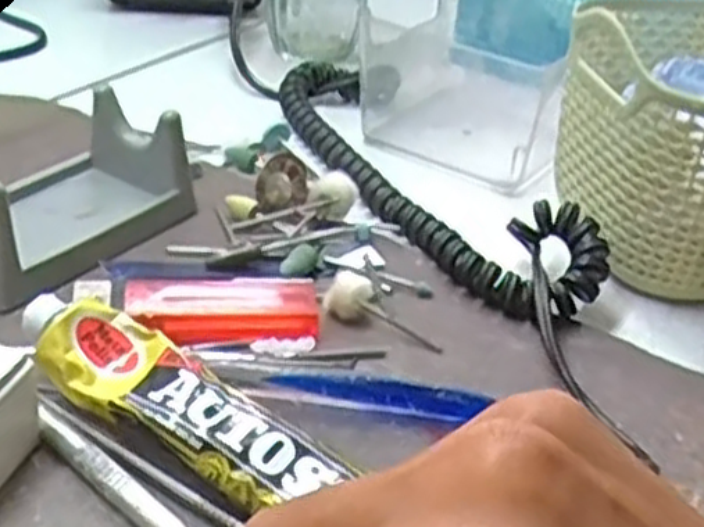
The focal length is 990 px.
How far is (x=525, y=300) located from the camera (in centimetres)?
34.6

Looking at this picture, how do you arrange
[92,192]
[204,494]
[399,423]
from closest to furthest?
[204,494] → [399,423] → [92,192]

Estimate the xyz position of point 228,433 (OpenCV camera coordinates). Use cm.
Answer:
(-3.2, 4.4, 25.6)

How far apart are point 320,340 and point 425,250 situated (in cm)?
7.3

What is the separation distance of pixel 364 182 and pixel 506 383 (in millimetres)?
129

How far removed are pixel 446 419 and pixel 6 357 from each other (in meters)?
0.126

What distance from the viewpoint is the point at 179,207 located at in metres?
0.385

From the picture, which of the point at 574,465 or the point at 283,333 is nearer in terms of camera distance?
the point at 574,465

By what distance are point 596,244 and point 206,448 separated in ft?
0.556

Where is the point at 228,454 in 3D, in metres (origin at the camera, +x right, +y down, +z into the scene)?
(-0.032, 0.049, 0.253)

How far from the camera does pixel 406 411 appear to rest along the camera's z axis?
293 millimetres

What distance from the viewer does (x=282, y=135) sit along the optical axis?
1.469 ft

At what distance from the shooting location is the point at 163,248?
365 mm

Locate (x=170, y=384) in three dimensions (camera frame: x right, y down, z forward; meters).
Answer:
(-0.049, 0.033, 0.269)

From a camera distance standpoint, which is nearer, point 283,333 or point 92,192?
point 283,333

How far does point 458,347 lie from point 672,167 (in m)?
0.095

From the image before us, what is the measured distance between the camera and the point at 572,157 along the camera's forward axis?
15.73 inches

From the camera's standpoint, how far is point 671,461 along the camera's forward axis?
29.6cm

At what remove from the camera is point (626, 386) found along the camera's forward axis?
1.059 ft

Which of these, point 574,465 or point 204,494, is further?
point 204,494

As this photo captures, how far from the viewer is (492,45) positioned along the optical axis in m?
0.507

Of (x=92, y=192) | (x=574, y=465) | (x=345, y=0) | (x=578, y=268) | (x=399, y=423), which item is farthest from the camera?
(x=345, y=0)

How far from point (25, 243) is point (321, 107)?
0.192 metres
